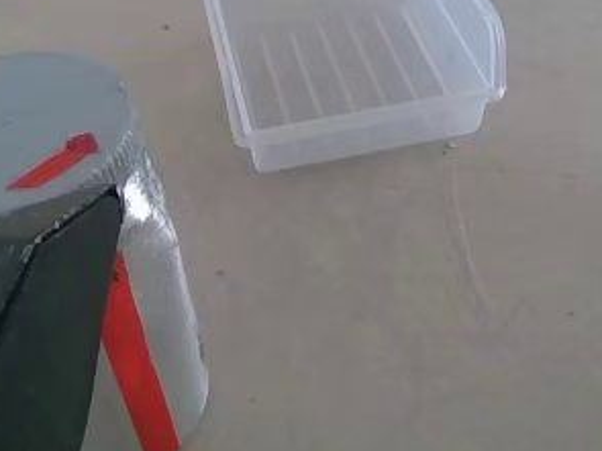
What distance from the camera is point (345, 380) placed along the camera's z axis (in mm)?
237

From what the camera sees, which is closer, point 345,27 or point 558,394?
point 558,394

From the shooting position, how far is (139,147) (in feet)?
0.53

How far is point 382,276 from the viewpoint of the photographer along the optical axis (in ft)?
0.85

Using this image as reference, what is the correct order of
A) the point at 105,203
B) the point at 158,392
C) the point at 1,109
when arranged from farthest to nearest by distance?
the point at 158,392, the point at 1,109, the point at 105,203

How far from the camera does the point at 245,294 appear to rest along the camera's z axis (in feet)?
0.85

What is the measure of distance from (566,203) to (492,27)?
0.07 metres

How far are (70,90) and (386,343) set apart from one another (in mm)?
127

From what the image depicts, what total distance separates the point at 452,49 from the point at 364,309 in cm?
11.2

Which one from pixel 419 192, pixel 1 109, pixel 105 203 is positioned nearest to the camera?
pixel 105 203

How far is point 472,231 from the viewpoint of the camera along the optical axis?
0.27 m

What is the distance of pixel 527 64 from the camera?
1.063 ft

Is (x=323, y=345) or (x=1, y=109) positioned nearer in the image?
(x=1, y=109)

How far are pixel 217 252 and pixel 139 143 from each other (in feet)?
0.37

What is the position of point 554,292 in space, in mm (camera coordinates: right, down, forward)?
(80, 21, 252)

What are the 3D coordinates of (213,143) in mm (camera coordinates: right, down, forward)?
(-33, -31, 303)

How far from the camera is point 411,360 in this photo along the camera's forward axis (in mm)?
240

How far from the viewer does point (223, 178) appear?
0.29 m

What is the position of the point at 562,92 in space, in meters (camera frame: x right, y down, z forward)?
(0.104, -0.053, 0.312)

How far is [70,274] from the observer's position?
0.284 feet

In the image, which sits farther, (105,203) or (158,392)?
(158,392)

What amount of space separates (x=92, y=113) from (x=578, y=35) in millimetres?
246

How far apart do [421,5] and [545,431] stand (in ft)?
0.60
